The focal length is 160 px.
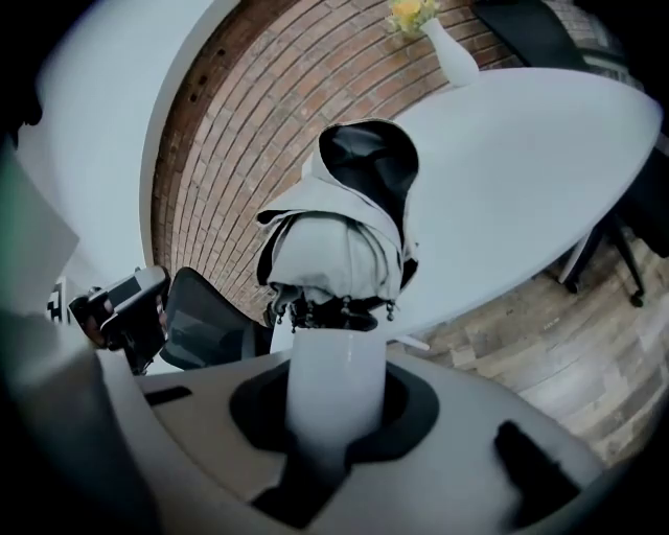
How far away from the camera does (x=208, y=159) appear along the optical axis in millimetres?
468

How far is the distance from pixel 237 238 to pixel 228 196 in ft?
0.81

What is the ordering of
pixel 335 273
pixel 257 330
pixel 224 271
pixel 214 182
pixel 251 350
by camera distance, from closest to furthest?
pixel 335 273
pixel 251 350
pixel 257 330
pixel 214 182
pixel 224 271

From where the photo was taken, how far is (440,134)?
0.19m

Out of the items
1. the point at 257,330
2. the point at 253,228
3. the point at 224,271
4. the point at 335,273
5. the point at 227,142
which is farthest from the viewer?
the point at 224,271

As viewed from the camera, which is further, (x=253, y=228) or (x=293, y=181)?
(x=253, y=228)

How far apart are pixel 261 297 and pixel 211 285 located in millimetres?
734

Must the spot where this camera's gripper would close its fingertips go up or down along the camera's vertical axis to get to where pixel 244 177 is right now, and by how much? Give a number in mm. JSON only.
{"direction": "up", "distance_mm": 427}

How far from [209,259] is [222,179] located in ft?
1.98

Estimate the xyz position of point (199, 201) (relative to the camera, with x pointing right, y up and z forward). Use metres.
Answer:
(-0.678, 0.327, 0.599)

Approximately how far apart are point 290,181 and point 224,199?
0.34m

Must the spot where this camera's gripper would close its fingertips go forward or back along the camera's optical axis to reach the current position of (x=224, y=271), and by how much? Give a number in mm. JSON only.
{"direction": "forward", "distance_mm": 870}

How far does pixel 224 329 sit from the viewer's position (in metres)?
0.55

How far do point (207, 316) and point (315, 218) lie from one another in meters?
0.71

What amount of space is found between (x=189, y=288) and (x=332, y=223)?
70.5cm

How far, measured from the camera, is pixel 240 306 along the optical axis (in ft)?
4.42

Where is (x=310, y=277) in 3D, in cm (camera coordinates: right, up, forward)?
(-1.4, -0.6, 8.8)

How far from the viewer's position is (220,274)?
3.296 feet

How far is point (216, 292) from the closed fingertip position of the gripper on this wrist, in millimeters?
612

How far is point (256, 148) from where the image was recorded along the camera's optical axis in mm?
471

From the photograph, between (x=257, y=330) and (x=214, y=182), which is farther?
(x=214, y=182)

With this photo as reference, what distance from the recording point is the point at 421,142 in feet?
0.72

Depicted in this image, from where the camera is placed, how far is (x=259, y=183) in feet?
1.88

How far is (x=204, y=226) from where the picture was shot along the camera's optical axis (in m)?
0.71

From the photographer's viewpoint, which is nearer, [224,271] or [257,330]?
[257,330]

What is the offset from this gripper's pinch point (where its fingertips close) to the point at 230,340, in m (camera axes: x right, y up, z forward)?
(-0.435, -0.251, 0.445)

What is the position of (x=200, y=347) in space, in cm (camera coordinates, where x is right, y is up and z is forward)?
(-61.5, -36.2, 53.4)
